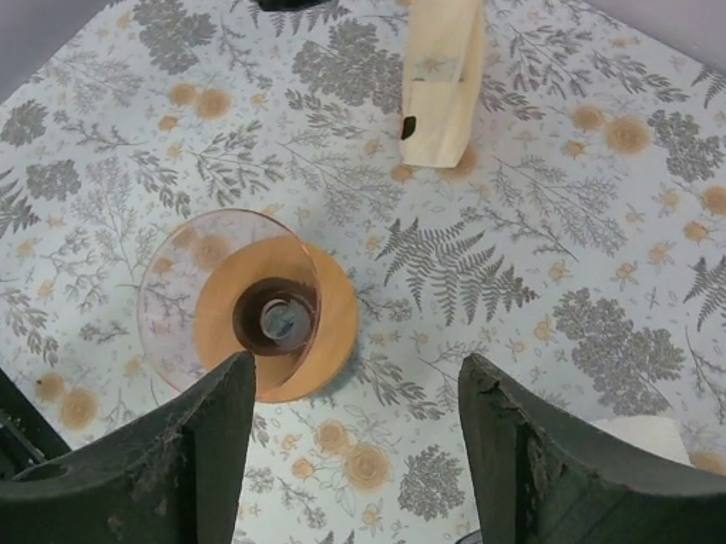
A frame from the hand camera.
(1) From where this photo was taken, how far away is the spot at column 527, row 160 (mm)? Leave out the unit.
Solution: 569
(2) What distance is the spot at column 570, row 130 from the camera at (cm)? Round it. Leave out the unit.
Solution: 57
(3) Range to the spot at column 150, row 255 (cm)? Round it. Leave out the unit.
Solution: 59
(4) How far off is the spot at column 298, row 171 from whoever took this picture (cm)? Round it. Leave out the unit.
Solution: 60
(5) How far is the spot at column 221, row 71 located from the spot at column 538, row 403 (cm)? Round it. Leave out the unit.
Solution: 63
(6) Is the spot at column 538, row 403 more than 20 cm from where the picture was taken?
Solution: No
